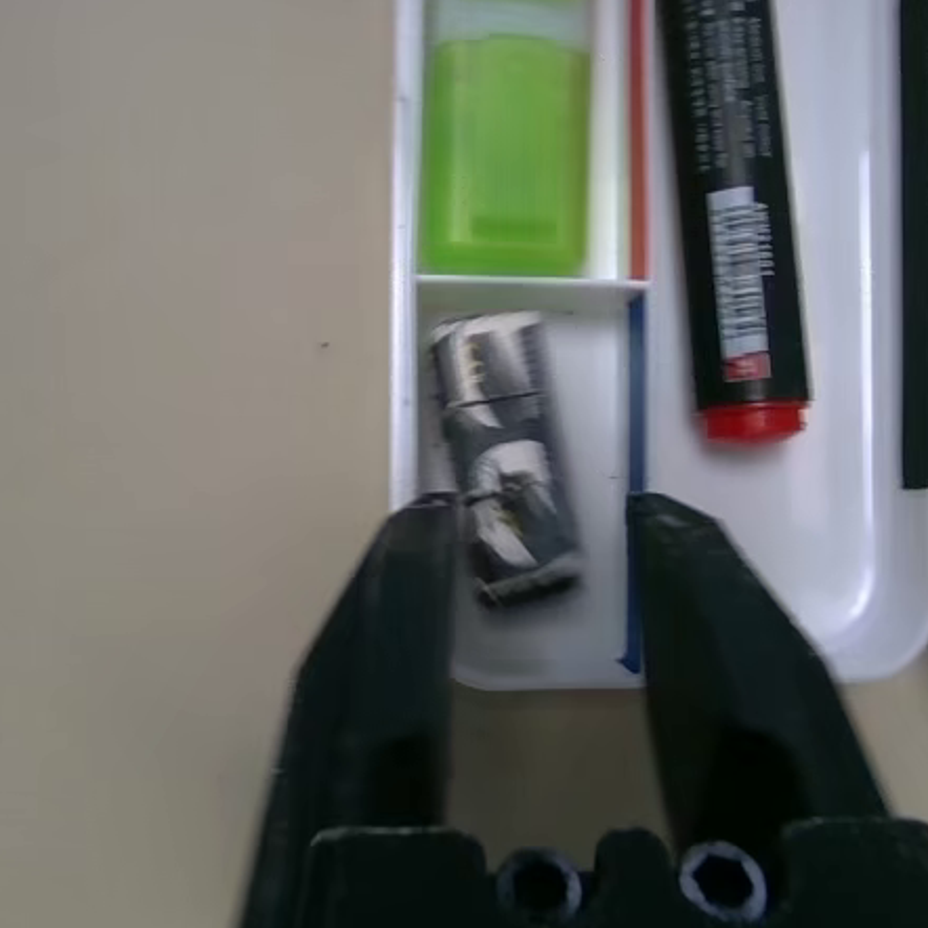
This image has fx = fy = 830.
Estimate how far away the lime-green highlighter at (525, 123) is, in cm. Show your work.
True size: about 2.6 cm
Endpoints: (424, 122), (586, 124)
Size in the image = sqrt((586 - 424)^2 + (124 - 122)^2) = 162 px
Distance = focal length * true size / size in the image = 830 * 2.6 / 162 = 13.3 cm
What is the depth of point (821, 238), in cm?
13.7
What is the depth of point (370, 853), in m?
0.061
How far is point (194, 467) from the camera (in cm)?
13.4
